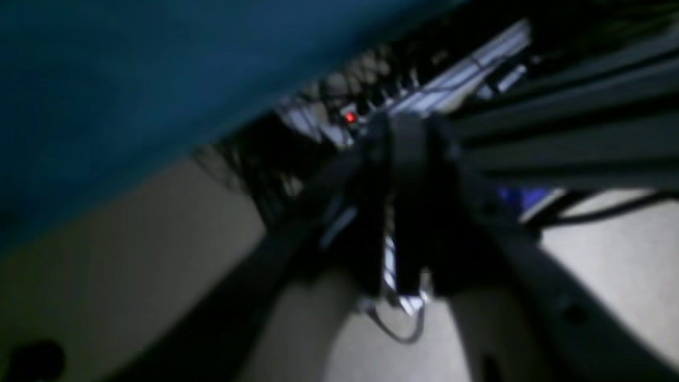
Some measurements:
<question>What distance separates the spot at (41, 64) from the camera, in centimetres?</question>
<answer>21.6 cm</answer>
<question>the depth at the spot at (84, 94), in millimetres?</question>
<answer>219 mm</answer>
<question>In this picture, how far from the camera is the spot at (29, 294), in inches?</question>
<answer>37.2 in</answer>
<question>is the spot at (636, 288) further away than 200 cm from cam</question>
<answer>no</answer>
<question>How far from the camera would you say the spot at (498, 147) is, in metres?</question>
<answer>0.292 m</answer>
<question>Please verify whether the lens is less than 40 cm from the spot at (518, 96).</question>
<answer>yes</answer>
